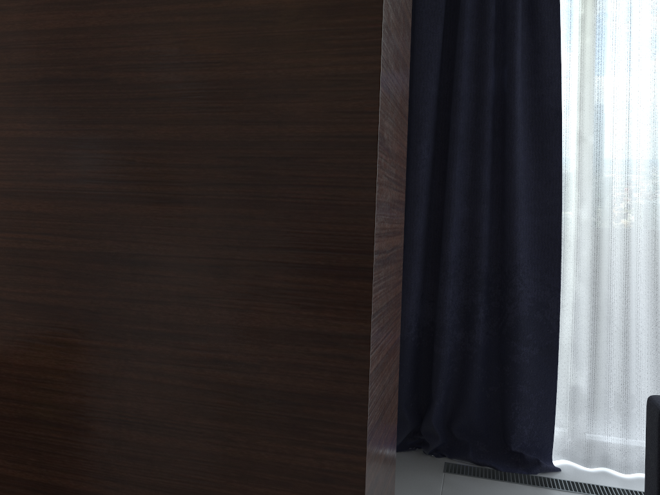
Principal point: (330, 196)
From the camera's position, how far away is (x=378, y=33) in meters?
1.21

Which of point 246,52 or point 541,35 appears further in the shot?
point 541,35

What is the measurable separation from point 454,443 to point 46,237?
7.05 ft

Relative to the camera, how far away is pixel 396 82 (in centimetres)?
142

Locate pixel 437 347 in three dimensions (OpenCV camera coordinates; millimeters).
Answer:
(511, 711, 2693)

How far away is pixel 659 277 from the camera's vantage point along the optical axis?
99.9 inches

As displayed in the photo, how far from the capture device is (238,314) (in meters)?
1.26

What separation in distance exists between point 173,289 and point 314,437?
1.49ft

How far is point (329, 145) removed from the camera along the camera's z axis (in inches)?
48.2

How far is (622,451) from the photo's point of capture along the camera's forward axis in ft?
8.41

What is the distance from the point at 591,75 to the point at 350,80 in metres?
1.89

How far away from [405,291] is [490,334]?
0.45 meters

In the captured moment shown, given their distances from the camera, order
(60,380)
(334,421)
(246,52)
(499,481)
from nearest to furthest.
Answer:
(334,421)
(246,52)
(60,380)
(499,481)

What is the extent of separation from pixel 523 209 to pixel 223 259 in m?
1.79

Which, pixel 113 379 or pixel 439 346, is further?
pixel 439 346

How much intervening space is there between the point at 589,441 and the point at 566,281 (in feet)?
2.39

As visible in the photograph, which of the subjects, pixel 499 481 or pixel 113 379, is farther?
pixel 499 481

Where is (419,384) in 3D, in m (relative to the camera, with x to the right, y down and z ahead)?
(0.44, 0.92, 2.80)

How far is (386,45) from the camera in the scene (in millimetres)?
1258

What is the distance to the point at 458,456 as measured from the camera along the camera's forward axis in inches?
105

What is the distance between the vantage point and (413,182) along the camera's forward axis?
276cm

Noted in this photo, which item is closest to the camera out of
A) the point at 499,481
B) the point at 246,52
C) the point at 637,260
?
the point at 246,52

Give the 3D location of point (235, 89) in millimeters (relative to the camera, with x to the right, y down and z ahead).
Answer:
(-214, -243, 1288)
